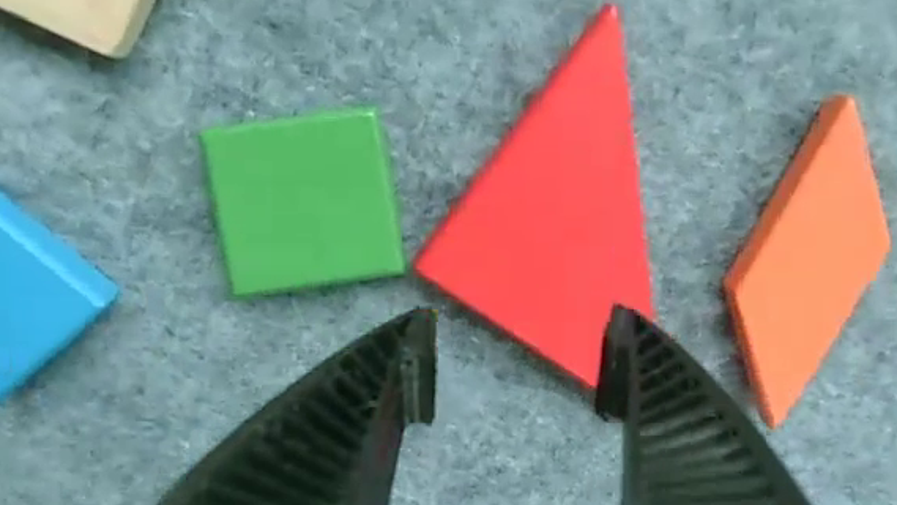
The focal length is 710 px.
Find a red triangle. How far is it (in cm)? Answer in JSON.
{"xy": [558, 198], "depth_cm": 15.2}
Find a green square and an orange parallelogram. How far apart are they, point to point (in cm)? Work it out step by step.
Green square: at (303, 201), depth ≈ 14.5 cm
Orange parallelogram: at (811, 251), depth ≈ 15.6 cm
Gap across the image ≈ 10.9 cm
Depth gap = 15.6 - 14.5 = 1.1 cm
Distance = √(gap across the image² + depth gap²) = √(10.9² + 1.1²) = 11.0 cm
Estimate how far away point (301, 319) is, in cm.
15.7
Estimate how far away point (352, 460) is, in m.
0.090
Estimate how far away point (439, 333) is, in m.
0.161
